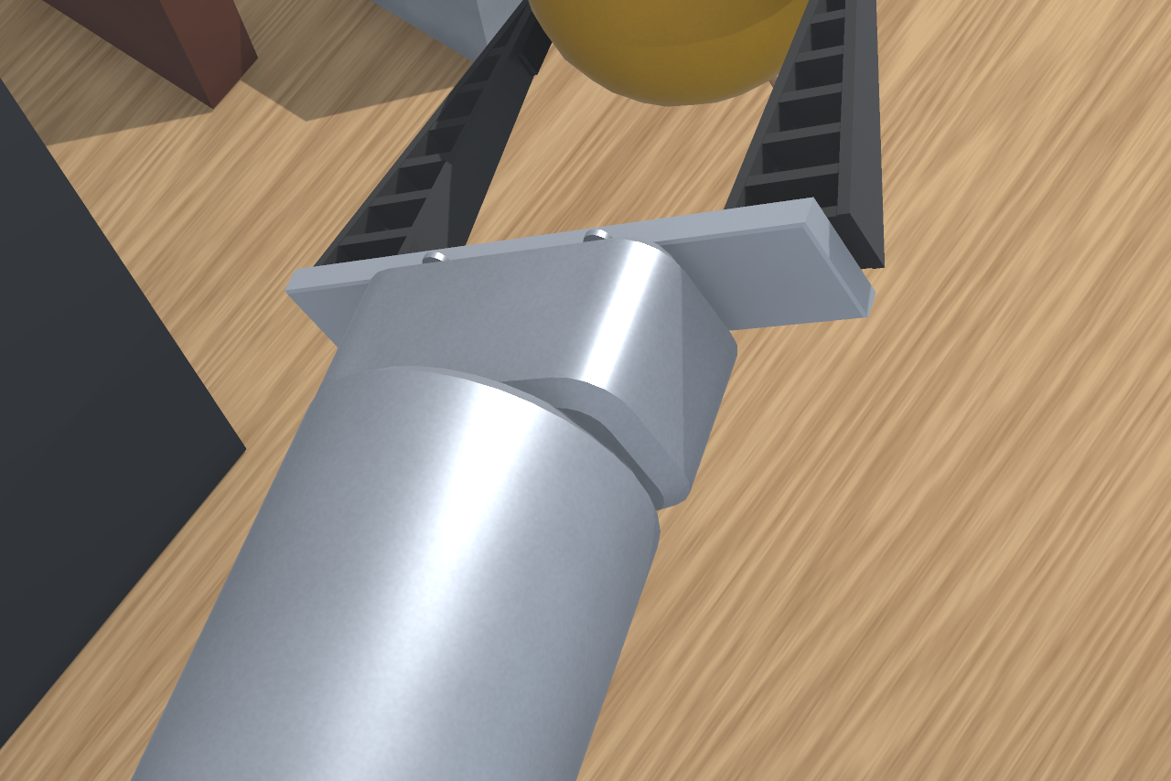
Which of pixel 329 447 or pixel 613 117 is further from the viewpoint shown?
pixel 613 117

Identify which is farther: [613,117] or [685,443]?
[613,117]

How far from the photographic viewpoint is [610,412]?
30.1cm

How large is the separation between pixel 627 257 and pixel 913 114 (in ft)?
4.083

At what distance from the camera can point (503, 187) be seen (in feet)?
4.999

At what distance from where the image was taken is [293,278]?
1.205 ft

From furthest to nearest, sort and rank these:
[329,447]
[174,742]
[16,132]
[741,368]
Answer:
[741,368]
[16,132]
[329,447]
[174,742]

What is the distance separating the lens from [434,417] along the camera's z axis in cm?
29.4

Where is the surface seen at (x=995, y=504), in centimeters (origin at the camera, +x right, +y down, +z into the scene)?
(28.4, 7.9, 139.6)

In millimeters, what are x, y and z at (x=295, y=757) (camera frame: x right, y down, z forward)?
(-38, 48, 265)

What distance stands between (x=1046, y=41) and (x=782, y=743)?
1.894 feet

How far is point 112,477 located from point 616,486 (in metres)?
1.053

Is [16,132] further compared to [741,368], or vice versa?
[741,368]

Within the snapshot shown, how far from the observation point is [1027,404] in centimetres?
142.3

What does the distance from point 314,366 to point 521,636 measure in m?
1.213

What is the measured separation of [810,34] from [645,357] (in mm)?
74

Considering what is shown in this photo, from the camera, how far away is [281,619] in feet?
0.916

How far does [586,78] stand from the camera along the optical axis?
155.4 centimetres

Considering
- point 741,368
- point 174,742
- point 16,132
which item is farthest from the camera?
point 741,368

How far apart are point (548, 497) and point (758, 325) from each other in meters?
0.055

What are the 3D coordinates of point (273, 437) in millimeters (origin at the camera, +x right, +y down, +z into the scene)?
(-226, 34, 1460)

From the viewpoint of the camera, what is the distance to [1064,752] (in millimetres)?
1327

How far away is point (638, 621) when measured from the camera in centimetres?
138.5
